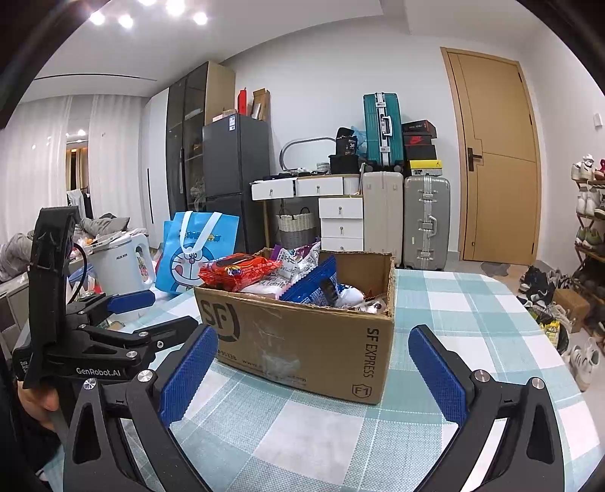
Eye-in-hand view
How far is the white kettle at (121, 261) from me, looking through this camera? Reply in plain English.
Around 0.49 m.
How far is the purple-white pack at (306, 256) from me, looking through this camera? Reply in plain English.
Around 0.31 m.
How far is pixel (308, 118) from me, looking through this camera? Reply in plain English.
Around 2.21 m.
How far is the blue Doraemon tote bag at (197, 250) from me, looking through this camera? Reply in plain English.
Around 0.61 m.
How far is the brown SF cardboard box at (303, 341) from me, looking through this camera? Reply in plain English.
Around 0.18 m.
